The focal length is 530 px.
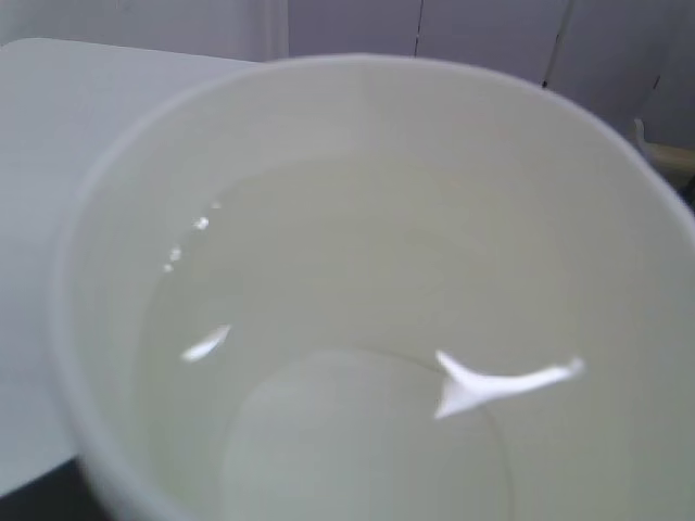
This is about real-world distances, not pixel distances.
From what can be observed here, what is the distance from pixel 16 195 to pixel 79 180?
0.130 feet

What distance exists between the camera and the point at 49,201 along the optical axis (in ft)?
1.182

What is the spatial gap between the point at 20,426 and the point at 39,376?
2.6cm

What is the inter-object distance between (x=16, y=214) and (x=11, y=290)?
7.3 cm

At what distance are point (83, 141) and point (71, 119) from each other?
41 mm

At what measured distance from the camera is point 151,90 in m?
0.495

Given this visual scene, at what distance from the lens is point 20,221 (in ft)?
1.124

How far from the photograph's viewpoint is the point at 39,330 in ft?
0.917

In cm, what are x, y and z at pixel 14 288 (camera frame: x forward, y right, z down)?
(30.0, -18.5, 2.5)

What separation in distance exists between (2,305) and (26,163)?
148 millimetres

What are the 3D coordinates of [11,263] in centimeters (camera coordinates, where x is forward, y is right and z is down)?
(31.4, -19.6, 1.2)

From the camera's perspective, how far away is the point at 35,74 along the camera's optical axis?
50.8cm

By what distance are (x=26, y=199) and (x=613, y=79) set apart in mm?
1487

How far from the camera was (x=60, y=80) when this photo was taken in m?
0.498

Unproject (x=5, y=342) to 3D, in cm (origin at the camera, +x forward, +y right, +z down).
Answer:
(27.1, -17.2, 5.0)

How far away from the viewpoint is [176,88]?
1.643ft

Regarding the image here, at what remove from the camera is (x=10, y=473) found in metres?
0.221

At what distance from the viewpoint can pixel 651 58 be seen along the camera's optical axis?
1.397m
